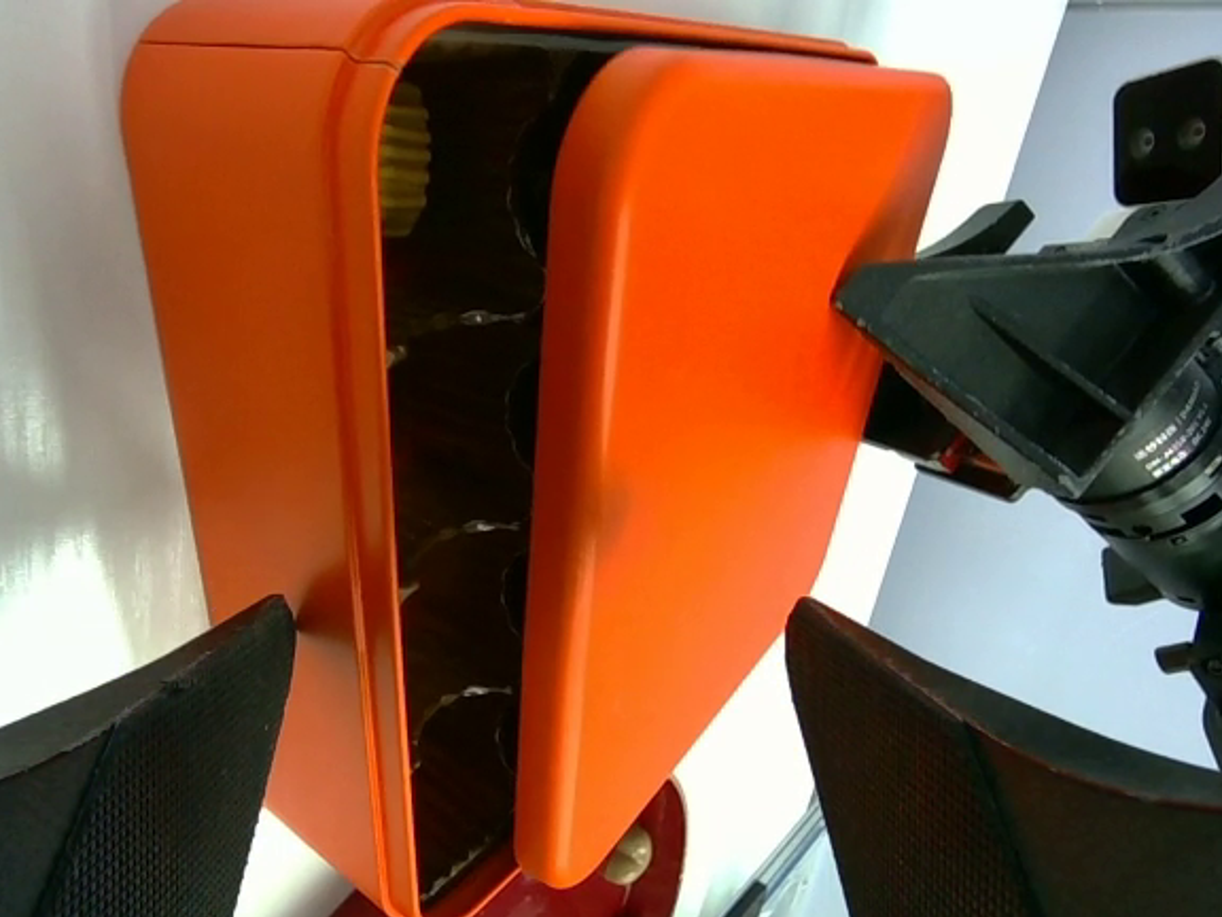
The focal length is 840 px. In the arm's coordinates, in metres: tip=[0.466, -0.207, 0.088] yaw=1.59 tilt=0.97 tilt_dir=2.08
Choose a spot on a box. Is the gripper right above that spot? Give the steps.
Box: at (249, 319)
Spot straight below the gripper: (539, 616)
Error right in the image ≈ -0.028 m
Error up in the image ≈ 0.054 m
Image right, in the arm's axes = (cos(yaw), sin(yaw)) = (cos(1.59), sin(1.59)) = (-0.019, 1.000)
Image up, in the arm's axes = (-sin(yaw), cos(yaw)) = (-1.000, -0.019)
Move = error right × image right + error up × image up = -0.028 × (-0.019, 1.000) + 0.054 × (-1.000, -0.019) = (-0.053, -0.029) m
Target = tip + move = (0.466, -0.207) + (-0.053, -0.029) = (0.413, -0.236) m
Length of the move = √((-0.053)² + (-0.029)²) = 0.060 m
Lined up (within 0.02 m)? 0.060 ≥ 0.02, so no
